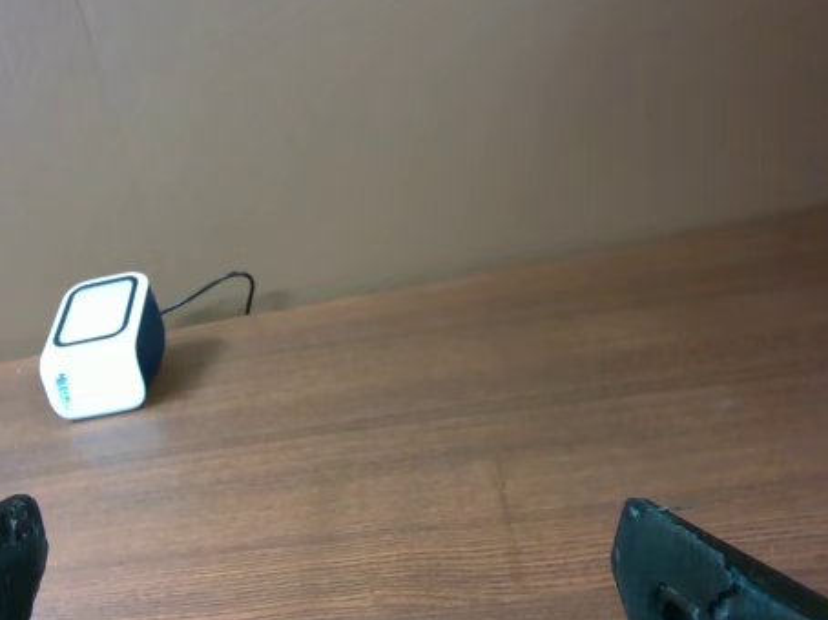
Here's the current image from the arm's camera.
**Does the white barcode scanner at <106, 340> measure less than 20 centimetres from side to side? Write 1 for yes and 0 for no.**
1

